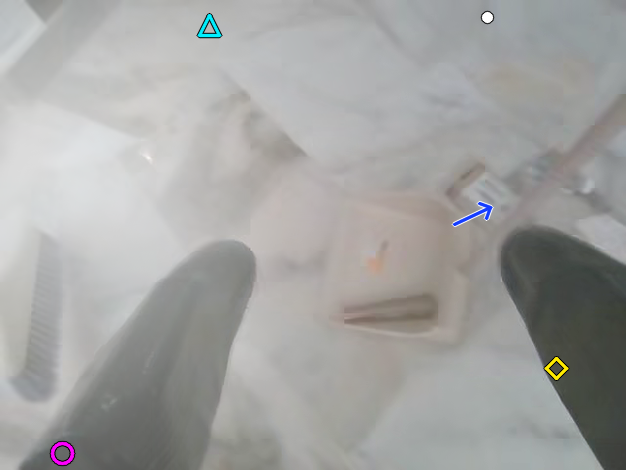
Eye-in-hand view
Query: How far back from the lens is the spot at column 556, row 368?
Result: Approximately 8.3 cm.
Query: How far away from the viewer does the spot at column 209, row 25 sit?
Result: I'd say 99.3 cm.
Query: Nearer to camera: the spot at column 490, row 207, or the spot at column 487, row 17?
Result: That's the spot at column 490, row 207.
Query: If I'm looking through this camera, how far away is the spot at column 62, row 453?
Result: Estimated at 8.2 cm.
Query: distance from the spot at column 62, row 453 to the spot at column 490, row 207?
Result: Best guess: 81.6 cm.
